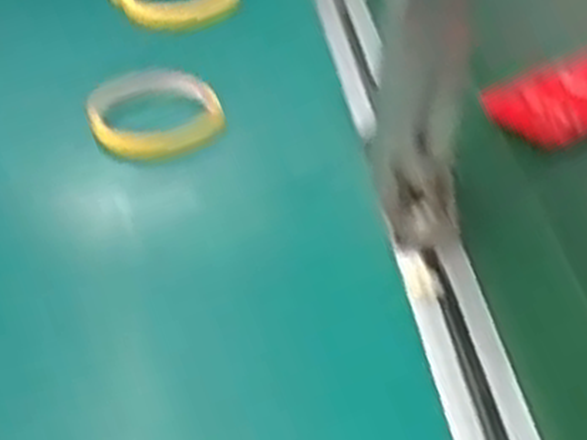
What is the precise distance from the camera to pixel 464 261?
61.8 centimetres

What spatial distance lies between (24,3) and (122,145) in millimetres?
255

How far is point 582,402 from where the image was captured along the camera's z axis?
1.935 ft

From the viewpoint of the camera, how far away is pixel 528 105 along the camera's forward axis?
73.6 cm

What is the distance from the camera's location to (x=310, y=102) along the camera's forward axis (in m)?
1.227

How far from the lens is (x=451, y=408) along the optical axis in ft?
1.853

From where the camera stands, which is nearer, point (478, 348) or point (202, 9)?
point (478, 348)

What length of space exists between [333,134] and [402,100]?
598 millimetres

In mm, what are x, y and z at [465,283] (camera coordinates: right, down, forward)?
(91, 34, 608)

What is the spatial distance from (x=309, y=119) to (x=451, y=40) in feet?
2.026

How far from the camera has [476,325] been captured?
1.930ft

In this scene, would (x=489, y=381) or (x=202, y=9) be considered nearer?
(x=489, y=381)

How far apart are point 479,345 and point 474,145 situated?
19.6cm

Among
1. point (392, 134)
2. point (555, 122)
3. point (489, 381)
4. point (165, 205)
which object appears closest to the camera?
point (489, 381)

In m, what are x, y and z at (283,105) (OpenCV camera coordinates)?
(-0.011, -0.124, 1.228)

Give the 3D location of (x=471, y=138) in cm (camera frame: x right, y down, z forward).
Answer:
(11.4, -5.3, 74.1)

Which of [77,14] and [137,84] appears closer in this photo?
[137,84]

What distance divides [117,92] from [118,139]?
0.223 ft

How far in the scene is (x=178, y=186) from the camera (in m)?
1.217

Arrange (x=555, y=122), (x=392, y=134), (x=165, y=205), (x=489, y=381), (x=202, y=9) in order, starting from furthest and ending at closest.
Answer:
1. (x=165, y=205)
2. (x=202, y=9)
3. (x=555, y=122)
4. (x=392, y=134)
5. (x=489, y=381)

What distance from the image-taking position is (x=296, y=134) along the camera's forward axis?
4.057ft

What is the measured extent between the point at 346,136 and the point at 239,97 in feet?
0.403

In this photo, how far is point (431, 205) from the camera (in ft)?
2.103
